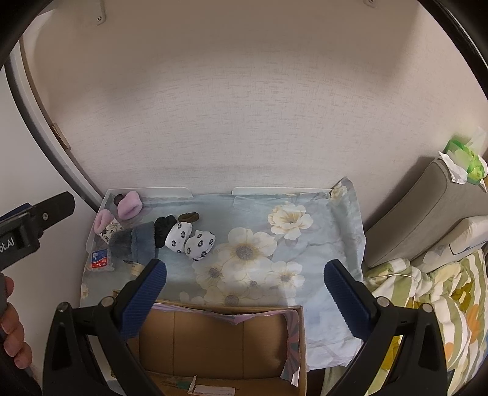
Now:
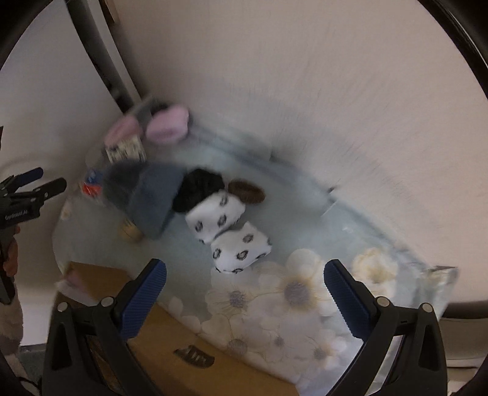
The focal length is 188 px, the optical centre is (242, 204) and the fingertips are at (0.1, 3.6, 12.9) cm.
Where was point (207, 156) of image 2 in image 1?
[159, 212]
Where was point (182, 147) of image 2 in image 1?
[143, 214]
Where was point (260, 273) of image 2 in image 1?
[217, 252]
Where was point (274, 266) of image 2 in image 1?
[222, 246]
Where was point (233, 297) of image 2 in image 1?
[211, 272]
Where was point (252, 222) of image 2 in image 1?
[199, 229]
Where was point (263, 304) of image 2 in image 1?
[229, 267]
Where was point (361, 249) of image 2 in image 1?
[268, 211]
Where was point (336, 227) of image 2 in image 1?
[245, 208]
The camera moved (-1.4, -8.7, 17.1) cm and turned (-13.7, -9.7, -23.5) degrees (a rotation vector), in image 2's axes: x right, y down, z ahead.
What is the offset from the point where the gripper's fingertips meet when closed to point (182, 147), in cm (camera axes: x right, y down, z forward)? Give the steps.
In image 1: (143, 214)
Lens distortion: too large to triangulate
Depth by eye ≈ 31.0 cm
Right of the camera ≈ -10.6 cm
Down from the camera ≈ -10.0 cm
From the fingertips = (right, down, depth) - fingertips = (-10.6, -10.0, 31.0) - (0.1, 3.6, 12.9) = (-10.7, -13.6, 18.1) cm
Between the fingers? no
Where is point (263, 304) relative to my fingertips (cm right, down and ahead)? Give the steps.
In image 1: (229, 267)
Lens distortion: too large to triangulate
Depth by eye ≈ 21.6 cm
Right of the camera ≈ 2.7 cm
Down from the camera ≈ 12.8 cm
From the fingertips = (right, down, depth) - fingertips = (2.7, 12.8, 21.6) - (0.1, 3.6, 12.9) = (2.6, 9.2, 8.7) cm
Between the fingers? no
